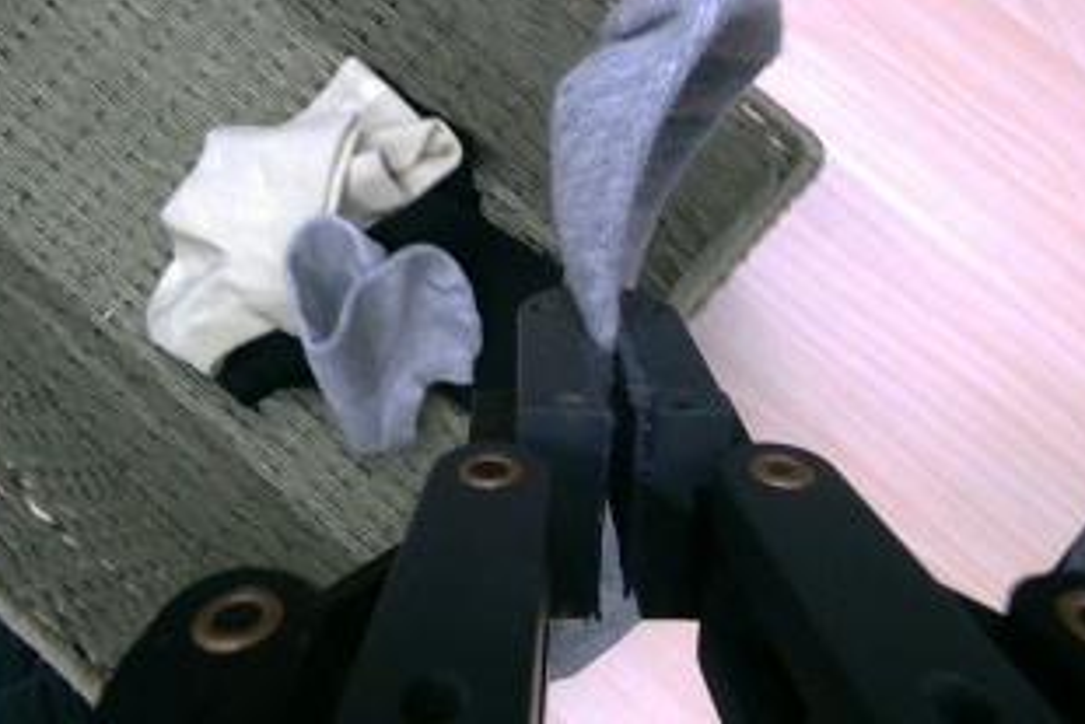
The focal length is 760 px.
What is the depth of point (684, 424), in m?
0.080
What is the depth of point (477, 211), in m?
0.332
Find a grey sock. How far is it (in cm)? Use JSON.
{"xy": [386, 313], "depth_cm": 28.4}
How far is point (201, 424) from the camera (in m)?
0.335
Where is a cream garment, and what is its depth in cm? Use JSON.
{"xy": [358, 155], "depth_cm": 30.1}
